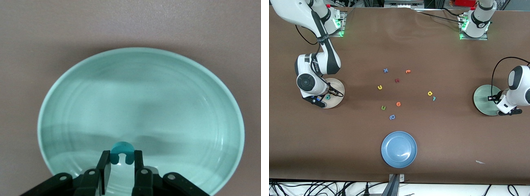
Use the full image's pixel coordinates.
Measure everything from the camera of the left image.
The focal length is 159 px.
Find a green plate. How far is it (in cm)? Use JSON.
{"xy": [81, 102], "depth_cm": 16.0}
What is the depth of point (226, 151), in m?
0.157
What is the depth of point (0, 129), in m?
0.186
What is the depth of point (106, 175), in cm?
13.8
